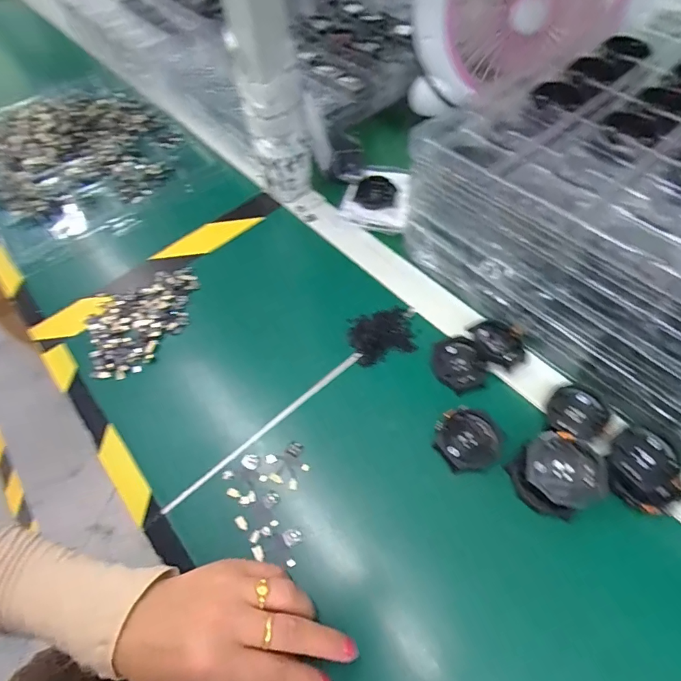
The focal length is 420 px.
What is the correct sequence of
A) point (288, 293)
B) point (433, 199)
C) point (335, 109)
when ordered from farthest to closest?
point (335, 109)
point (288, 293)
point (433, 199)

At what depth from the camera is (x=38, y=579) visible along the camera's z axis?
0.934 ft

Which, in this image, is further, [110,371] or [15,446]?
[15,446]

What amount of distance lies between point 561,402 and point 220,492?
29.0 cm

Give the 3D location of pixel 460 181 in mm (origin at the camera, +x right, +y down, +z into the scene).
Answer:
(101, -133, 353)

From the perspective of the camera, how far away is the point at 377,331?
1.320 feet

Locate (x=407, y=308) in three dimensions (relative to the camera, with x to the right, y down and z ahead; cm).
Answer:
(6.6, -3.1, 41.8)

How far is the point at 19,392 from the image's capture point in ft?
4.378

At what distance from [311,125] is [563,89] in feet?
0.854

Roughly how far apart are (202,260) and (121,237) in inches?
4.53

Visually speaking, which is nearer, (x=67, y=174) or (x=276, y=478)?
(x=276, y=478)

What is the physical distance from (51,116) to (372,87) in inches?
18.86

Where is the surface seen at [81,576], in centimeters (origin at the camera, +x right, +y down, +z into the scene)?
(-17.6, 16.0, 28.6)

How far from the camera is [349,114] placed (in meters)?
0.576

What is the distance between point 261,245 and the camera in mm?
473

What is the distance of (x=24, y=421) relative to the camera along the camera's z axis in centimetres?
129.9

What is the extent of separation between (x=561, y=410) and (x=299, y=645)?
10.33 inches

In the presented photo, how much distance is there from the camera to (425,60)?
0.562 m

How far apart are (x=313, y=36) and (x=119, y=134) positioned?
34.4cm

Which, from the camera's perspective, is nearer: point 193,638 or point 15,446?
point 193,638

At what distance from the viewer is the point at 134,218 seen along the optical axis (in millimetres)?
510

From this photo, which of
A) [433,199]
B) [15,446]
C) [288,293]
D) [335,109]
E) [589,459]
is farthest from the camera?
[15,446]

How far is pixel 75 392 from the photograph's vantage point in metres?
0.397
